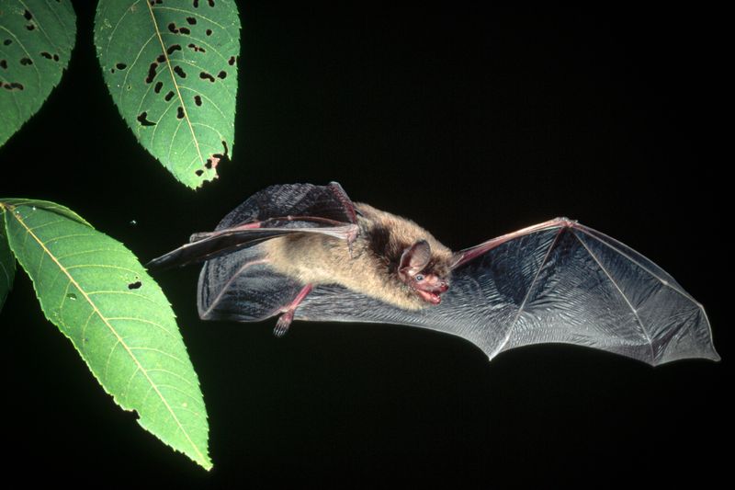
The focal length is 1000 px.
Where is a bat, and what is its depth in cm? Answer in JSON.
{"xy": [438, 283], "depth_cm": 27.1}
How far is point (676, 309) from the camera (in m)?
0.300
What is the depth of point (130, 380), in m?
0.197
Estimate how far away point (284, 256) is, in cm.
27.9
